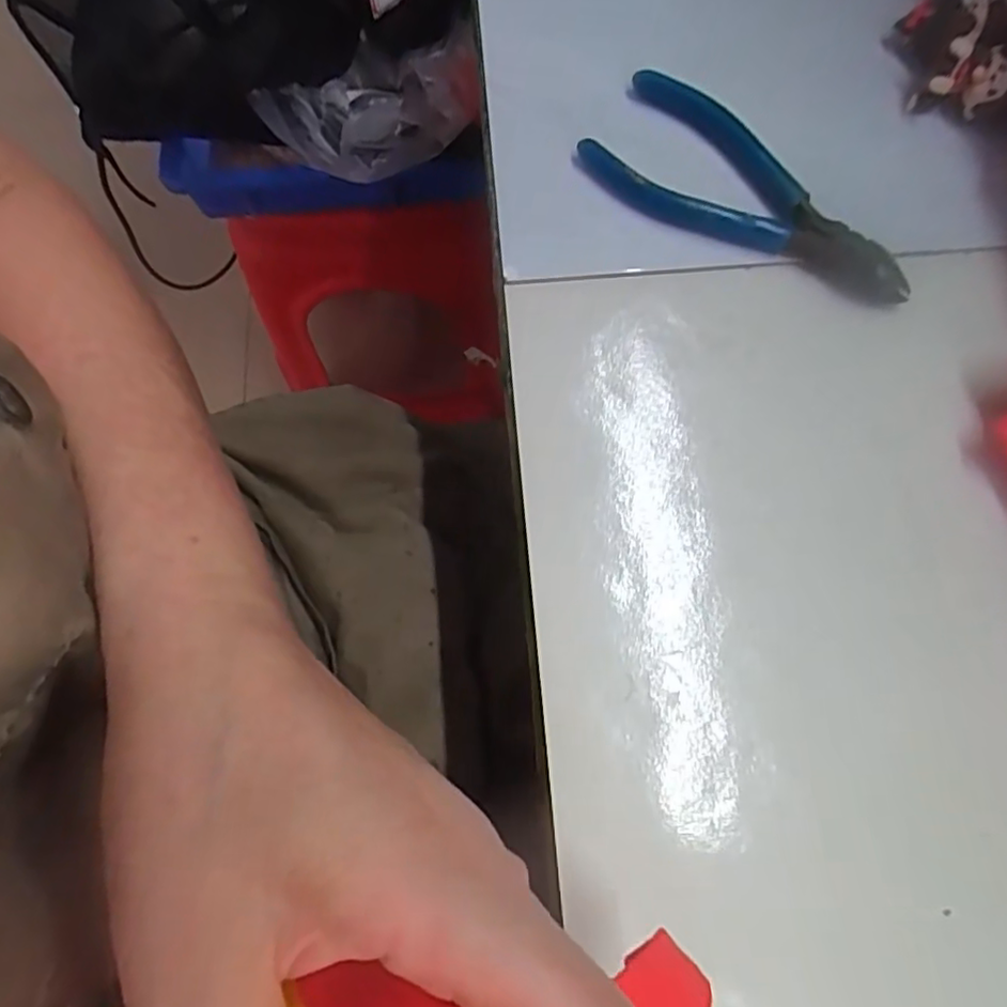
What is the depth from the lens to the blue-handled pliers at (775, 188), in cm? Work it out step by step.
Edge pixels: (632, 90), (901, 269)
Real span parallel to the image plane ≈ 12.0 cm
Span in pixels = √((901 − 632)² + (269 − 90)²) = 323 px
Focal length ≈ 670 px
Distance = focal length × real span / span in pixels = 670 × 12.0 / 323 = 24.9 cm
